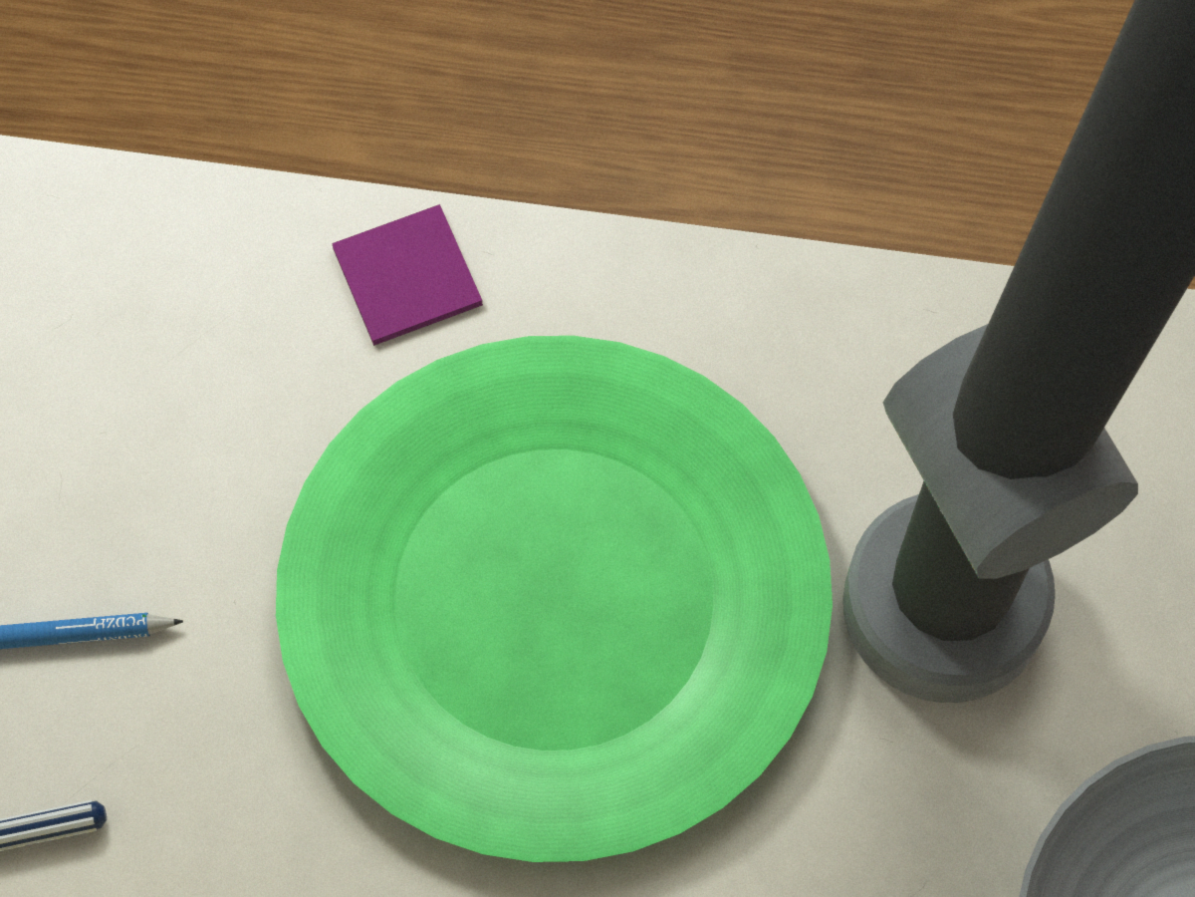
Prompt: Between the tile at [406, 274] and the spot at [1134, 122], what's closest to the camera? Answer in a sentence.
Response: Between the tile at [406, 274] and the spot at [1134, 122], the one more in the foreground is the spot at [1134, 122].

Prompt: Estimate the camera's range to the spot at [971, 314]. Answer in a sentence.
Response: The estimated depth of the spot at [971, 314] from the camera is 1.25m.

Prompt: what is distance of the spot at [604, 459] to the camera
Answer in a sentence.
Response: As far as I can tell, the spot at [604, 459] is 1.22m from the camera.

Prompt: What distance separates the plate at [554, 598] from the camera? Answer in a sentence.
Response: The estimated depth of the plate at [554, 598] from the camera is 1.19m.

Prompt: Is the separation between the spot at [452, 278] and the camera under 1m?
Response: no

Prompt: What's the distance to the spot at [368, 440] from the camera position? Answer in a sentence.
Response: From where the picture was taken, the spot at [368, 440] is about 1.21m away.

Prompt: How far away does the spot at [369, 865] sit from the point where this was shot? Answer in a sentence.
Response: In camera coordinates, the spot at [369, 865] has a depth of 1.14m.

